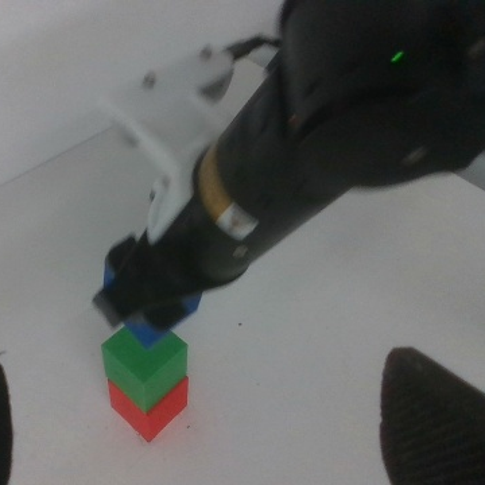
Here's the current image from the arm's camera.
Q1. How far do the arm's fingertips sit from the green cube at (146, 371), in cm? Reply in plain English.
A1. The gap between the jaw tips and the green cube at (146, 371) is about 35.5 cm.

